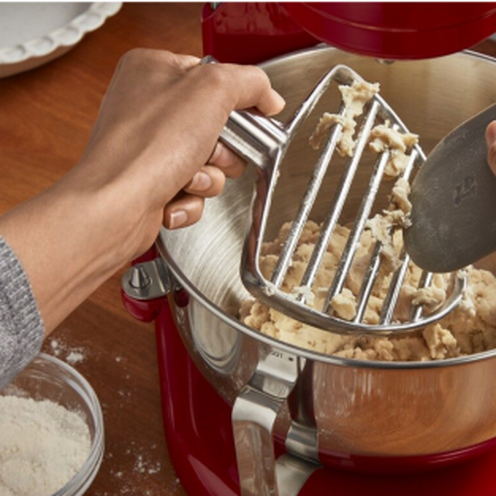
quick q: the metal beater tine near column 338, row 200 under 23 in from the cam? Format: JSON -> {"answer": false}
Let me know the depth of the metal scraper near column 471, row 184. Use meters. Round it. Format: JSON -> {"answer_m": 0.76}
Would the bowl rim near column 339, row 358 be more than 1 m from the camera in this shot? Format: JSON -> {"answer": false}
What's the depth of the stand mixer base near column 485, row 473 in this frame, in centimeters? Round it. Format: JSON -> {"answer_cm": 80}
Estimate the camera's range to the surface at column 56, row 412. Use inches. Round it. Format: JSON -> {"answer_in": 32}
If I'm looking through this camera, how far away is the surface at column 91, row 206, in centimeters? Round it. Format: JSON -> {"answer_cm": 70}
